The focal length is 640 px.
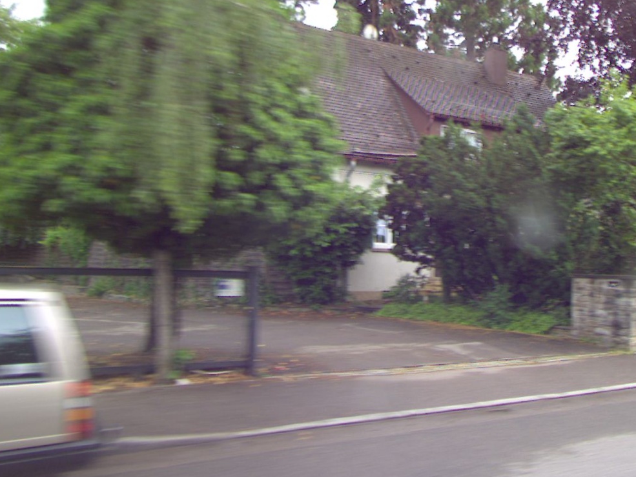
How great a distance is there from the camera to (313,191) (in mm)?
7616

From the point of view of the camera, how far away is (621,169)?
495 inches

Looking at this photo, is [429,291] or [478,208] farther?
[429,291]

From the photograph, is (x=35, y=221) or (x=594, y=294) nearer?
(x=35, y=221)

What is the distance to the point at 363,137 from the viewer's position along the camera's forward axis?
1987 cm

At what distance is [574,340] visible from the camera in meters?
11.9

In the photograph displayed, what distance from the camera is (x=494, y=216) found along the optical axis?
42.6 feet

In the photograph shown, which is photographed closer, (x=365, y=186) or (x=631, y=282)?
(x=631, y=282)

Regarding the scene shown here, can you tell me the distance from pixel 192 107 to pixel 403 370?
15.5 ft

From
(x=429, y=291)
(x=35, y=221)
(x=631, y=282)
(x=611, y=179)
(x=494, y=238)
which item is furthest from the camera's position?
(x=429, y=291)

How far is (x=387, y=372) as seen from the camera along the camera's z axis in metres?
8.93

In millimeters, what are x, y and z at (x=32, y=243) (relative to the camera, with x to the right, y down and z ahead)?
(-12560, 251, 30234)

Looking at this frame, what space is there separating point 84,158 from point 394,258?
1372 centimetres

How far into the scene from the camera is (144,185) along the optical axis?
6.56 meters

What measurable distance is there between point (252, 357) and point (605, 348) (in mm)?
6498

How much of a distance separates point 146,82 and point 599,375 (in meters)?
6.89

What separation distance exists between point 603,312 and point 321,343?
5.50 metres

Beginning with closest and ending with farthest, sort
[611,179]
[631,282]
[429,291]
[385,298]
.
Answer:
[631,282], [611,179], [429,291], [385,298]

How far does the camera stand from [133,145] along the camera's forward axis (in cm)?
703

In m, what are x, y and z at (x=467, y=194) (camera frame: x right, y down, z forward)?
(3.13, -0.88, 13.07)

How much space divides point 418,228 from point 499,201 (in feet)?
8.89

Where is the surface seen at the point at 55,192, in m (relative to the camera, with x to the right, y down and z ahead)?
(-2.84, -0.48, 7.43)

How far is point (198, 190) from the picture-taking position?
6371 millimetres
